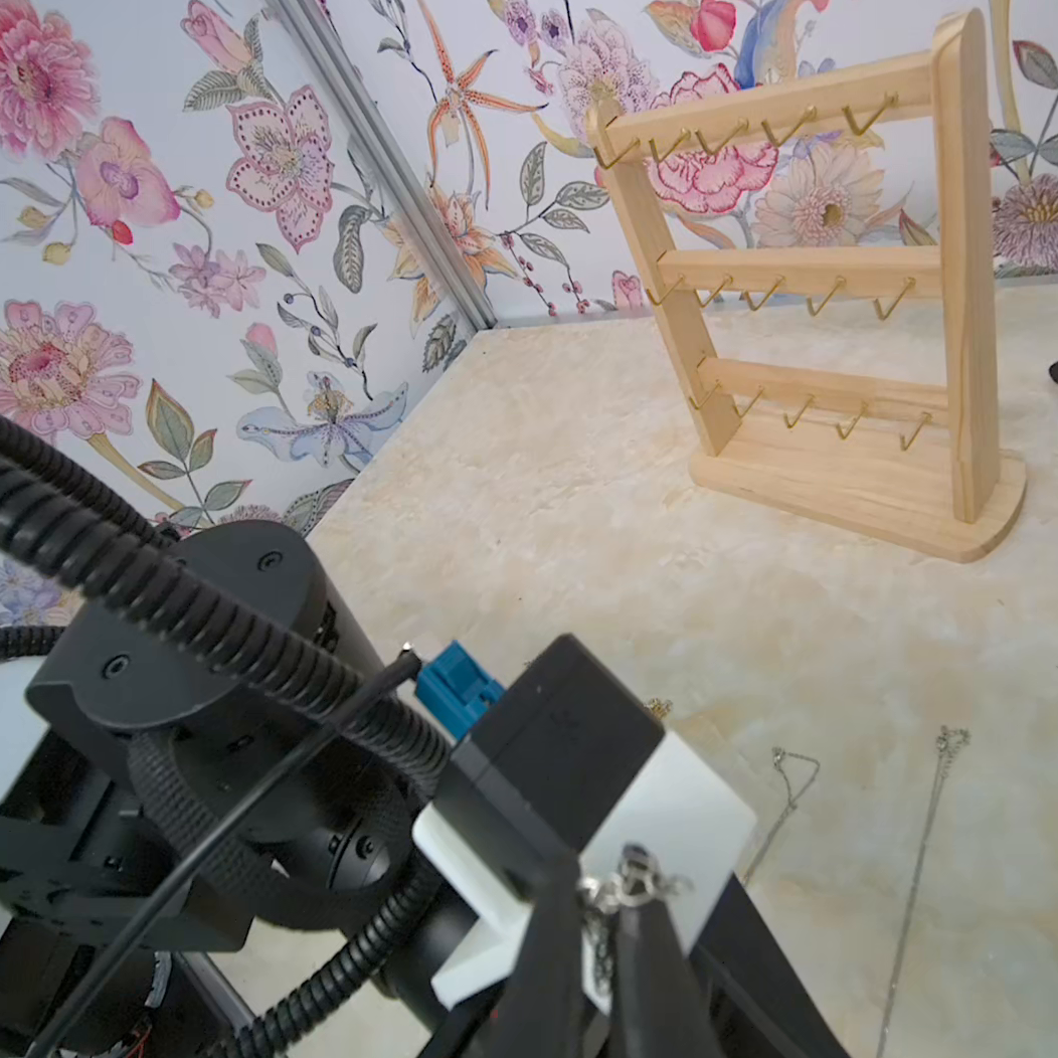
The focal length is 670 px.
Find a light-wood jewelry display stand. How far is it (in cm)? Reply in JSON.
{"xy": [930, 495], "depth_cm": 46.5}
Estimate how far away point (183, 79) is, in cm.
72.7
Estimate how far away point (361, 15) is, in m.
0.776
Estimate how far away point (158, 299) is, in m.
0.731
